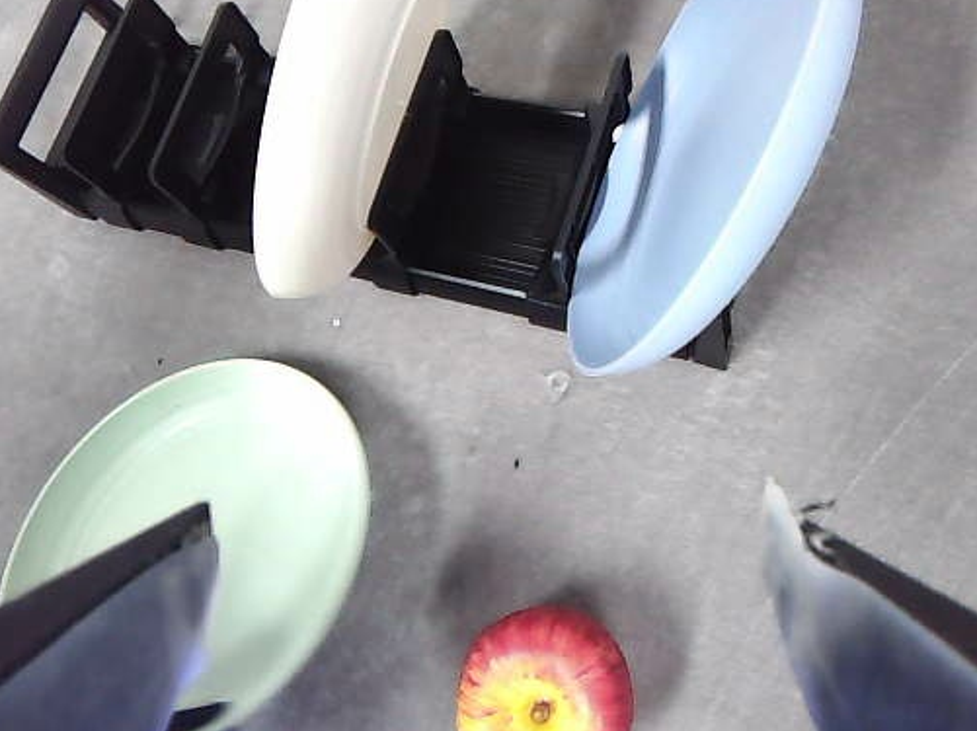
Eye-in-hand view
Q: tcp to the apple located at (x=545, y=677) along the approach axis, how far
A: 0.152 metres.
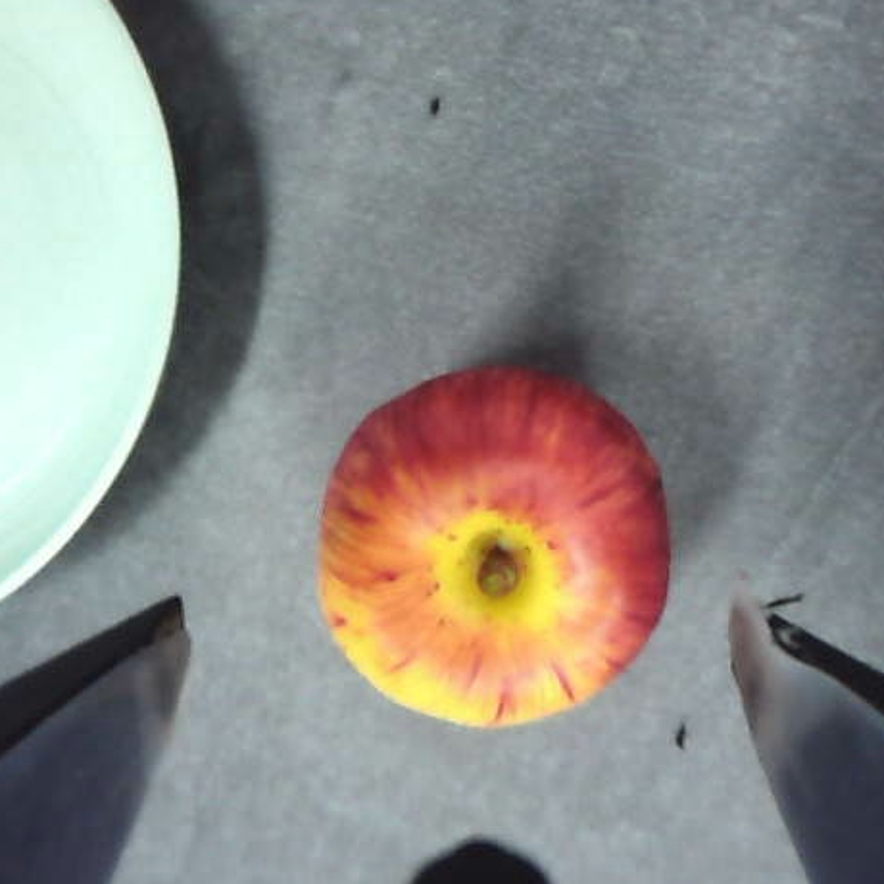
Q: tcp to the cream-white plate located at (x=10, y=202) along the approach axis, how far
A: 0.120 metres.
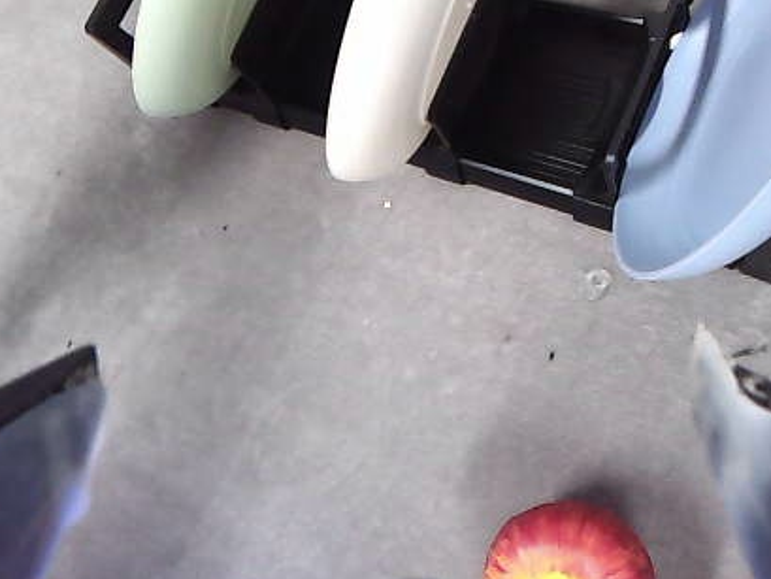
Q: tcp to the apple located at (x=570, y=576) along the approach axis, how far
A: 0.140 metres.
